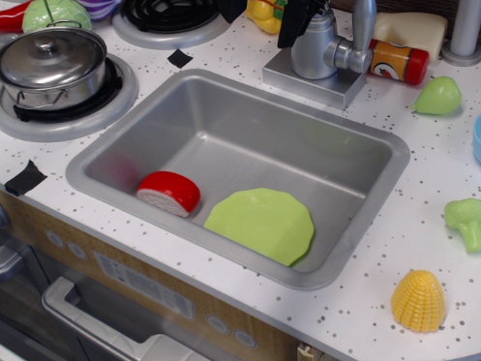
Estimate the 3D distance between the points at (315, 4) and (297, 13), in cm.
1.4
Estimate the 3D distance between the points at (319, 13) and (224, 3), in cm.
8.1
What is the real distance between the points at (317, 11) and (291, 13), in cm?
1.9
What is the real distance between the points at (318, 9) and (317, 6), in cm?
0.2
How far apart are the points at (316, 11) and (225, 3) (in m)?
0.077
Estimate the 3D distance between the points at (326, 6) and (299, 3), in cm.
2.2
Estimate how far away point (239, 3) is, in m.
0.477
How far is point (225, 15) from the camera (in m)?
0.469
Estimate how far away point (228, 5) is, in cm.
46.1
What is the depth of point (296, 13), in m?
0.433
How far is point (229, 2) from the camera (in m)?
0.461
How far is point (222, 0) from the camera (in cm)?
46.0
